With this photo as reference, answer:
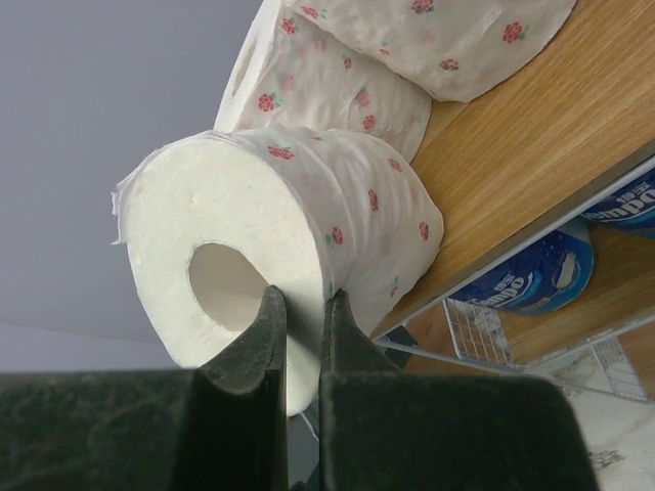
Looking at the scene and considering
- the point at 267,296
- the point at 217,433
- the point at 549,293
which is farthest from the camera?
the point at 549,293

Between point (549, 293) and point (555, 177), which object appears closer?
point (555, 177)

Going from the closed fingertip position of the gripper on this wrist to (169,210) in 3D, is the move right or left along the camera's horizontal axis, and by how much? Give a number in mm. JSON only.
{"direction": "left", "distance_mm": 56}

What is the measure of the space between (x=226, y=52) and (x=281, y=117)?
0.878ft

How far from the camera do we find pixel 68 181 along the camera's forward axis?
1.842 feet

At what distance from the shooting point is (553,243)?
0.284 metres

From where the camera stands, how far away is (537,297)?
300 millimetres

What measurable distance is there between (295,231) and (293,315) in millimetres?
28

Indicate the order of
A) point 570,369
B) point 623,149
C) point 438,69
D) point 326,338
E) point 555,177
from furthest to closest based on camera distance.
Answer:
1. point 570,369
2. point 438,69
3. point 555,177
4. point 623,149
5. point 326,338

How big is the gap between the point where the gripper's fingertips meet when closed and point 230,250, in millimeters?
39

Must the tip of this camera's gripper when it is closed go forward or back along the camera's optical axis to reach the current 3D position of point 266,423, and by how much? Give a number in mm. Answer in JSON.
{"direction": "back", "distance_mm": 98}

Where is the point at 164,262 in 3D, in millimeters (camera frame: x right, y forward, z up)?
(-69, 168, -6)

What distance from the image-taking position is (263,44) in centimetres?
22.3

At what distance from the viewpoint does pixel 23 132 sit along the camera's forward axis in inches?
19.80

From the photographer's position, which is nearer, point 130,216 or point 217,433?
point 217,433

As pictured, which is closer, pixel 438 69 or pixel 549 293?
pixel 438 69

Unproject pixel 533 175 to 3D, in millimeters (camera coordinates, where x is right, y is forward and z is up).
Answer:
(94, 185, 34)

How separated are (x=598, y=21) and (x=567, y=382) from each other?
1.656 feet

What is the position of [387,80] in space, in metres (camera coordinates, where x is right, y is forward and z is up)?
(0.035, 0.244, 0.102)

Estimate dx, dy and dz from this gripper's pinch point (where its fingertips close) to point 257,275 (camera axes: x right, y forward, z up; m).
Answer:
(-0.024, 0.017, 0.008)

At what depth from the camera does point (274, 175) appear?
127mm

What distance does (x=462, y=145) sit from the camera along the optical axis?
233 mm

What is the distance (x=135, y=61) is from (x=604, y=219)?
47.5 cm

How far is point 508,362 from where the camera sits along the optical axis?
356 mm

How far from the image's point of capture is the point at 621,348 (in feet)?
1.617

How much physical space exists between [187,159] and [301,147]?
0.041 meters

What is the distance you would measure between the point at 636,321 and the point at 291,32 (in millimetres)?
297
